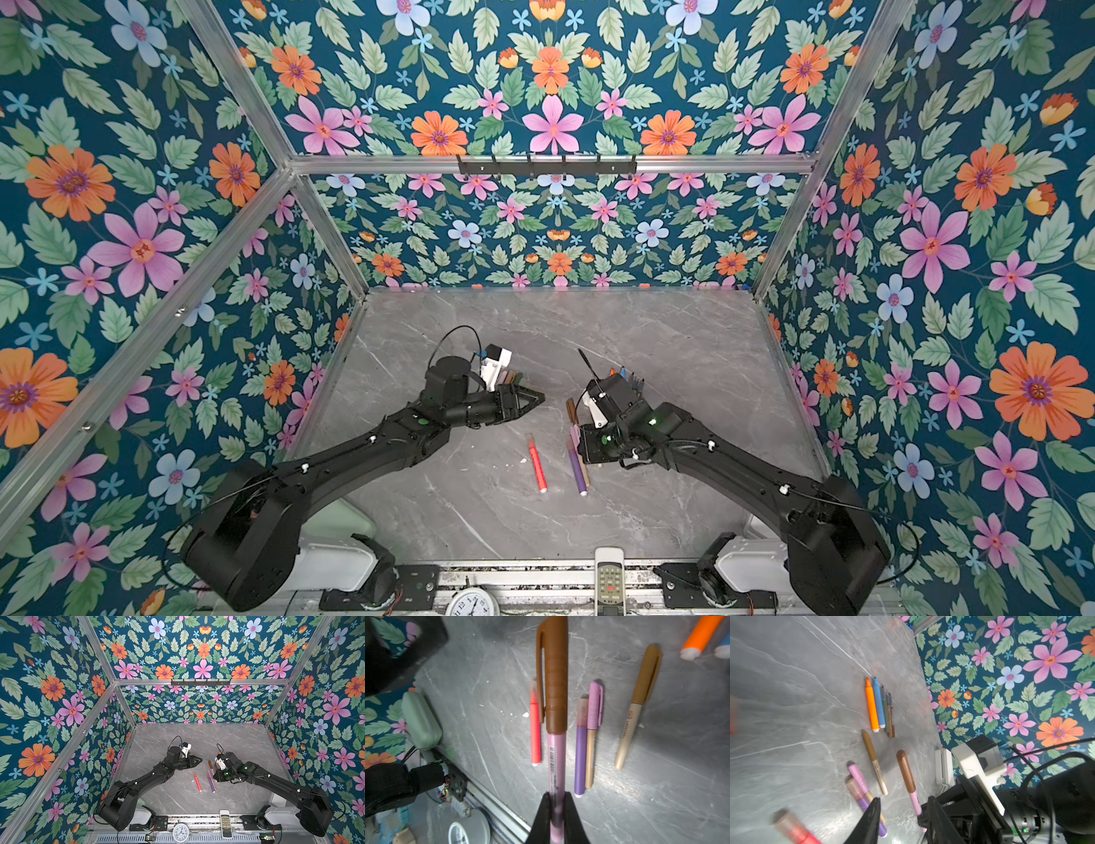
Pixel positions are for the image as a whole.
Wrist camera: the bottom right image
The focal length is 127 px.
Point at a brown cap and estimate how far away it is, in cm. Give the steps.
Pixel: (906, 772)
Edge pixels: (899, 750), (912, 792)
Size in pixels = √((912 − 899)² + (792 − 750)²) = 44 px
Actual size ≈ 5.8 cm
Depth = focal length × actual size ÷ size in pixels = 127 × 5.8 ÷ 44 = 16.7 cm
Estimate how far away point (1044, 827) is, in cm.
16.2
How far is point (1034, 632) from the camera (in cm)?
47.5
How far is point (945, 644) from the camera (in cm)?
63.1
